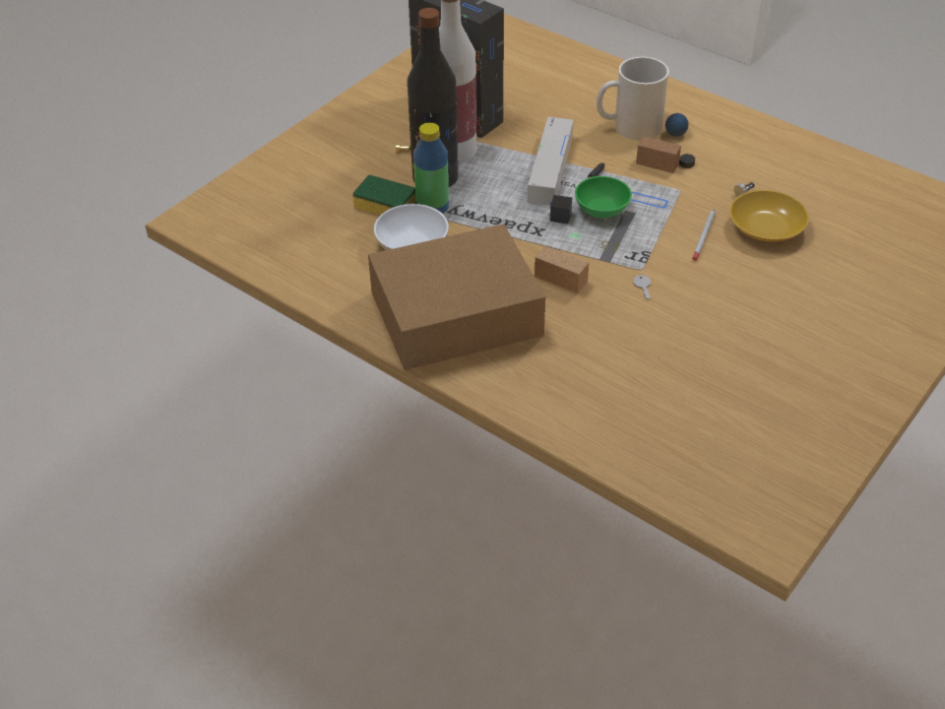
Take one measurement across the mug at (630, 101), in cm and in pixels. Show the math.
Actual span ≈ 13.4 cm
Endpoints: (626, 136), (636, 57)
Apparent span = √((636 − 626)² + (136 − 57)²) = 80 px
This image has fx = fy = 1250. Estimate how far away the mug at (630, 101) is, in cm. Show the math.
Distance = focal length × actual span ÷ apparent span = 1250 × 13.4 ÷ 80 = 209.4 cm
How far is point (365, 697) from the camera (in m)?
2.407
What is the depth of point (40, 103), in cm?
385.1
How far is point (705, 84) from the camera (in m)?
3.884
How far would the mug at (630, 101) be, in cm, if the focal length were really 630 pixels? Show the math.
Distance = focal length × actual span ÷ apparent span = 630 × 13.4 ÷ 80 = 105.5 cm
